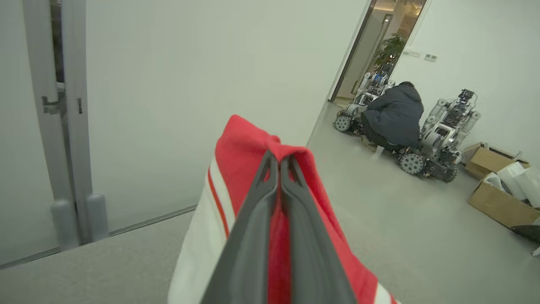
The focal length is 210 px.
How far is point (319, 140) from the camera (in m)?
2.331
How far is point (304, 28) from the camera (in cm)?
75.3
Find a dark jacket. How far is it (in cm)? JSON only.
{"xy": [394, 111], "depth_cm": 225.8}
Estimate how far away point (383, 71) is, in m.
2.843
